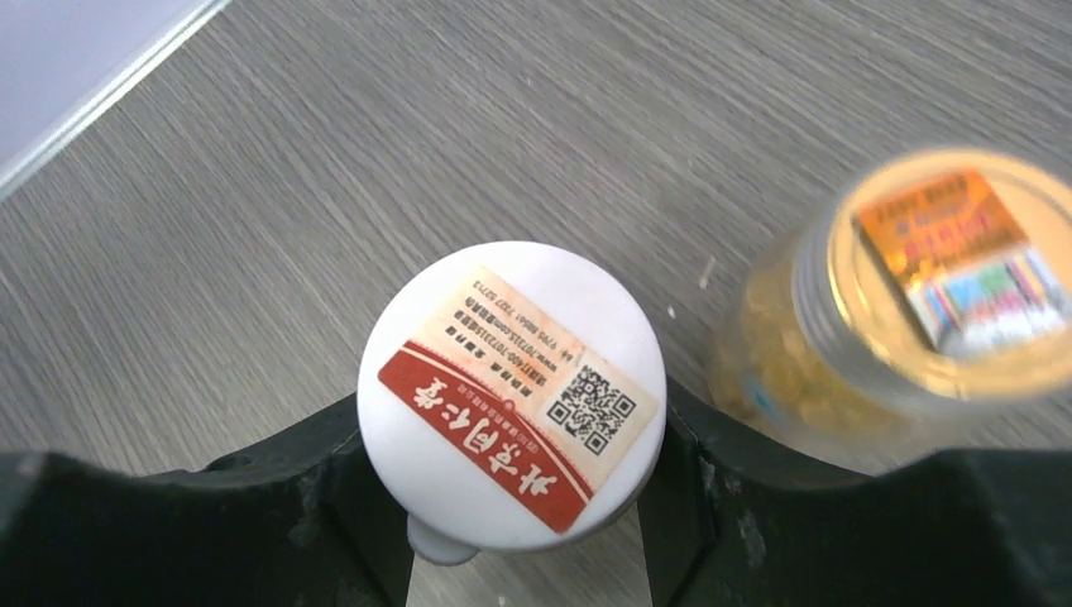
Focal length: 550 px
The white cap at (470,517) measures 4 centimetres across.
